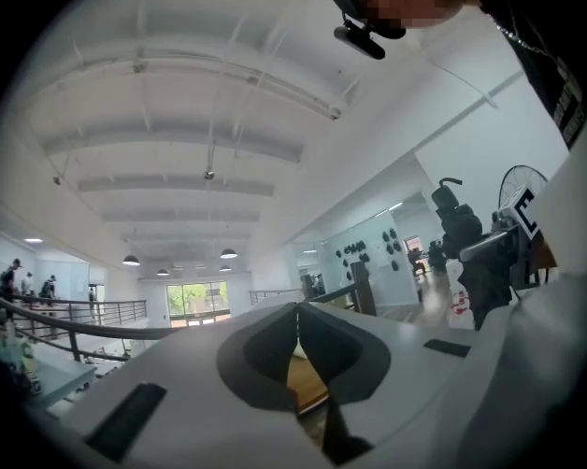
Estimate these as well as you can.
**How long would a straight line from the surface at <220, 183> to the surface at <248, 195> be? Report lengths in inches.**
Approximately 33.6 inches.

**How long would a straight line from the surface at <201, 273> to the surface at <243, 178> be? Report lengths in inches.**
Approximately 191.6 inches.

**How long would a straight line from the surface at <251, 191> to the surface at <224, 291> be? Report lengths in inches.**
Approximately 205.5 inches.

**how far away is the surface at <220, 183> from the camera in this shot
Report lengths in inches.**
Approximately 121.9 inches.

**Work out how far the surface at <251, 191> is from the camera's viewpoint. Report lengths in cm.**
Approximately 352.9 centimeters.

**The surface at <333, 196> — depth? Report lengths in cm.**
Approximately 201.6 centimeters.

